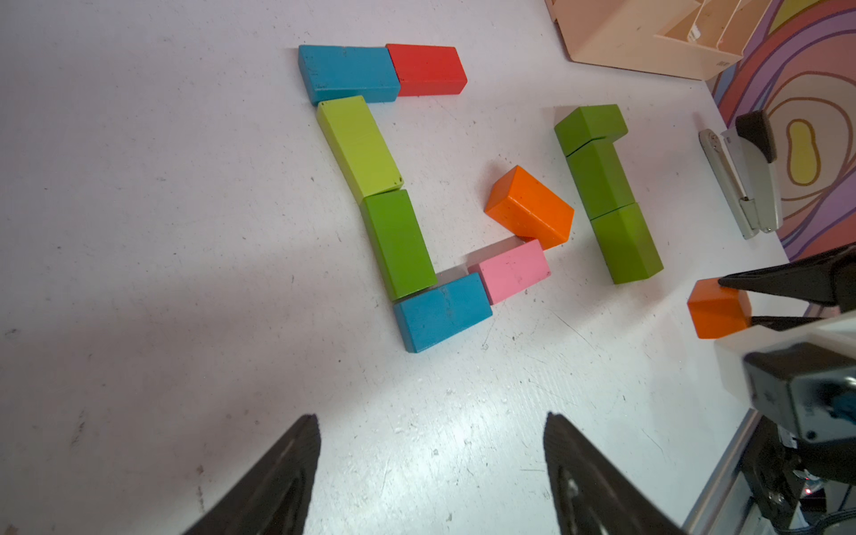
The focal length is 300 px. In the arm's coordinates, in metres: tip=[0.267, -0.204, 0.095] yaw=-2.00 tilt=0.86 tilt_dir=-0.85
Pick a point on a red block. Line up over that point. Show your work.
Red block: pixel (429, 69)
Going straight down, the gripper lands at: (366, 401)
Gap right in the picture ≈ 0.029 m
Gap up in the picture ≈ 0.212 m
Picture right, in the arm's axes = (cos(yaw), sin(yaw)) = (cos(-2.00), sin(-2.00)) = (-0.416, -0.909)
Picture up, in the arm's axes = (-sin(yaw), cos(yaw)) = (0.909, -0.416)
Move = gap right × picture right + gap up × picture up = 0.029 × (-0.416, -0.909) + 0.212 × (0.909, -0.416) = (0.181, -0.115) m
Target = tip + move = (0.267, -0.204) + (0.181, -0.115) = (0.448, -0.319) m
Distance to move = √(0.181² + (-0.115)²) = 0.214 m
Lined up before the move (within 0.02 m)? 0.214 ≥ 0.02, so no
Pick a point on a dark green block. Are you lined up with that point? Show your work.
Dark green block: pixel (405, 266)
Going straight down, the gripper lands at: (366, 401)
Gap right in the picture ≈ 0.016 m
Gap up in the picture ≈ 0.071 m
Picture right, in the arm's axes = (cos(yaw), sin(yaw)) = (cos(-2.00), sin(-2.00)) = (-0.416, -0.909)
Picture up, in the arm's axes = (-sin(yaw), cos(yaw)) = (0.909, -0.416)
Move = gap right × picture right + gap up × picture up = 0.016 × (-0.416, -0.909) + 0.071 × (0.909, -0.416) = (0.058, -0.044) m
Target = tip + move = (0.267, -0.204) + (0.058, -0.044) = (0.325, -0.248) m
Distance to move = √(0.058² + (-0.044)²) = 0.073 m
Lined up (within 0.02 m)? 0.073 ≥ 0.02, so no
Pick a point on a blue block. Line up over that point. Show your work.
Blue block: pixel (444, 310)
Going straight down, the gripper lands at: (366, 401)
Gap right in the picture ≈ 0.040 m
Gap up in the picture ≈ 0.047 m
Picture right, in the arm's axes = (cos(yaw), sin(yaw)) = (cos(-2.00), sin(-2.00)) = (-0.416, -0.909)
Picture up, in the arm's axes = (-sin(yaw), cos(yaw)) = (0.909, -0.416)
Move = gap right × picture right + gap up × picture up = 0.040 × (-0.416, -0.909) + 0.047 × (0.909, -0.416) = (0.026, -0.056) m
Target = tip + move = (0.267, -0.204) + (0.026, -0.056) = (0.293, -0.260) m
Distance to move = √(0.026² + (-0.056)²) = 0.062 m
Lined up before the move (within 0.02 m)? 0.062 ≥ 0.02, so no
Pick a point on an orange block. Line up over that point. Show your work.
Orange block: pixel (524, 207)
Going straight down, the gripper lands at: (366, 401)
Gap right in the picture ≈ 0.097 m
Gap up in the picture ≈ 0.117 m
Picture right, in the arm's axes = (cos(yaw), sin(yaw)) = (cos(-2.00), sin(-2.00)) = (-0.416, -0.909)
Picture up, in the arm's axes = (-sin(yaw), cos(yaw)) = (0.909, -0.416)
Move = gap right × picture right + gap up × picture up = 0.097 × (-0.416, -0.909) + 0.117 × (0.909, -0.416) = (0.066, -0.137) m
Target = tip + move = (0.267, -0.204) + (0.066, -0.137) = (0.333, -0.341) m
Distance to move = √(0.066² + (-0.137)²) = 0.152 m
Lined up before the move (within 0.02 m)? 0.152 ≥ 0.02, so no
